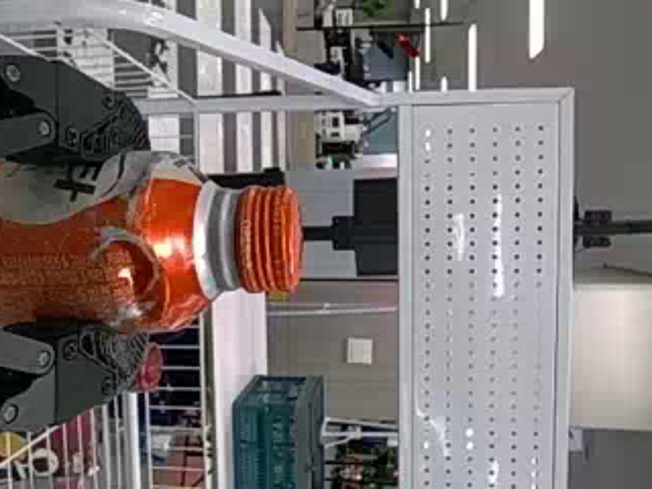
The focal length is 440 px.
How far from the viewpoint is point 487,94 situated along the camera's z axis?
50.1 centimetres

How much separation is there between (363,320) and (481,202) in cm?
172.6

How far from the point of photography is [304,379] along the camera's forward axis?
1.593 meters

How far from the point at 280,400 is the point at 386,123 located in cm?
754.4

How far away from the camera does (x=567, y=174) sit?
502 millimetres

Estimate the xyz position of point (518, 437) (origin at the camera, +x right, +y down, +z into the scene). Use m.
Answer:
(0.221, 0.222, 0.517)

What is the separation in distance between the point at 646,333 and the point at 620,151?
3.628 feet

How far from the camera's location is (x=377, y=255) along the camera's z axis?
4.872 feet

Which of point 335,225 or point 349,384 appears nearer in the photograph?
point 335,225

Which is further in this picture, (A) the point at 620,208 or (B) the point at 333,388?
(A) the point at 620,208

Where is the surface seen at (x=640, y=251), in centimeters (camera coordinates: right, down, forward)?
(165.5, 3.8, 238.2)

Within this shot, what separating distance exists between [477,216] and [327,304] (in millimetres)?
1721

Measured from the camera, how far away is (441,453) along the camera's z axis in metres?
0.524

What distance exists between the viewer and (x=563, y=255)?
507mm

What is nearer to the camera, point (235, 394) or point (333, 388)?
point (235, 394)

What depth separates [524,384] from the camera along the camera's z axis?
0.515 m

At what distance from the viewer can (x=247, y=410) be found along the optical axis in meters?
1.324

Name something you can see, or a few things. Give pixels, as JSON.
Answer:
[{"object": "orange bottle", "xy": [170, 245]}]
